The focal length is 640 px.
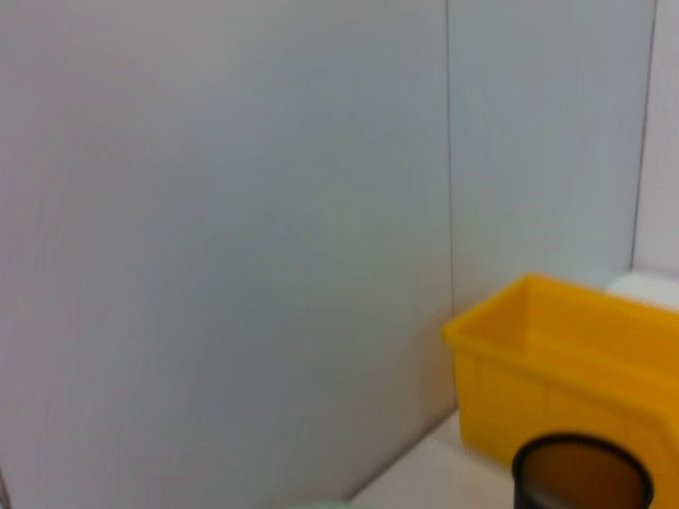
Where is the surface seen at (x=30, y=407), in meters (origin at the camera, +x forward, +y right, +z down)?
(0.336, -0.155, 0.077)

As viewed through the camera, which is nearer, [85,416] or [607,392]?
[85,416]

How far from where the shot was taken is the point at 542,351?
626mm

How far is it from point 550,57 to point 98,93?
1.487ft

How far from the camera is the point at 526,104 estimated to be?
2.013ft

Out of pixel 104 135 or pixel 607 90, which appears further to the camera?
pixel 607 90

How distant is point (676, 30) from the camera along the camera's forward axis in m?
0.752

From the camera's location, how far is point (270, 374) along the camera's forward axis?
0.453 meters

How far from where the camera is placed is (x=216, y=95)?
37.6 centimetres

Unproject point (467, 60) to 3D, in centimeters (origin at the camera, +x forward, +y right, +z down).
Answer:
(53.7, 11.1, -16.3)

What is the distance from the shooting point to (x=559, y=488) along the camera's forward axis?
45.7cm

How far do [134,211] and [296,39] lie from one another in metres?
0.151

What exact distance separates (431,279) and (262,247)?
0.197 metres

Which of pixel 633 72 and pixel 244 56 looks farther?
pixel 633 72

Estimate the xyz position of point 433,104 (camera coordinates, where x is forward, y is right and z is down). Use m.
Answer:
(0.519, 0.081, -0.123)

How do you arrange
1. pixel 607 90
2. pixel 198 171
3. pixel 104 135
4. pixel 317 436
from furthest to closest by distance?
1. pixel 607 90
2. pixel 317 436
3. pixel 198 171
4. pixel 104 135

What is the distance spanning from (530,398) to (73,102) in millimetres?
386

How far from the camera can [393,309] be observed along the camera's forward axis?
538 millimetres

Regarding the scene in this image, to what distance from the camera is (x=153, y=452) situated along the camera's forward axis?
396 millimetres

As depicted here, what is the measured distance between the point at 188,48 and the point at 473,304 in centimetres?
38.1

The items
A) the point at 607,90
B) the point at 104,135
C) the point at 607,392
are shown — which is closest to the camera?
the point at 104,135

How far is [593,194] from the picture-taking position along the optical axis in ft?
2.482

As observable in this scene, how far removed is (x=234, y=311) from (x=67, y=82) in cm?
17.0
